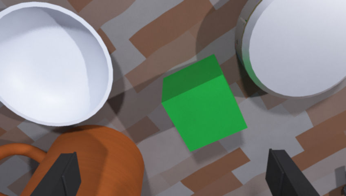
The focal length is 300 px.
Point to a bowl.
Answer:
(52,65)

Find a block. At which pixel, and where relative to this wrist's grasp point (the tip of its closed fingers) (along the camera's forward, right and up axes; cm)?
(201, 103), offset (7.0, 2.0, 2.7)

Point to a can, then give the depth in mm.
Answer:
(293, 45), 203 mm

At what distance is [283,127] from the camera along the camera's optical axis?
27.1cm

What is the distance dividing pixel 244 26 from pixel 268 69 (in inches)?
1.33

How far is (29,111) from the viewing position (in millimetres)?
242

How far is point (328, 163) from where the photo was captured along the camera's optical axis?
28.8 cm

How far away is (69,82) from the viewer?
0.248 metres

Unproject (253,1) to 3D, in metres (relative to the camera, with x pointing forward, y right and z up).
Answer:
(0.207, 0.055, 0.066)

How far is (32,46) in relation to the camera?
0.769 feet

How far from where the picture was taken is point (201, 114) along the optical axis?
8.39 inches

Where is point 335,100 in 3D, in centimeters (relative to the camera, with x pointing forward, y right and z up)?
(25.9, 13.9, -0.2)

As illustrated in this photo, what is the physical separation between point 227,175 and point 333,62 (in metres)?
0.143

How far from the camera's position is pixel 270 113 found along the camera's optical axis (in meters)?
0.265

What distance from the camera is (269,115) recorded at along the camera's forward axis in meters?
0.266

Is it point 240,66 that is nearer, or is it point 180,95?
point 180,95

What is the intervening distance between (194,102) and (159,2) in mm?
79

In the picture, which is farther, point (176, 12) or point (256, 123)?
point (256, 123)

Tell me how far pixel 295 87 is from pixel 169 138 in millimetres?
117

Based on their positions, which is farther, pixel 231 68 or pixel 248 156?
pixel 248 156
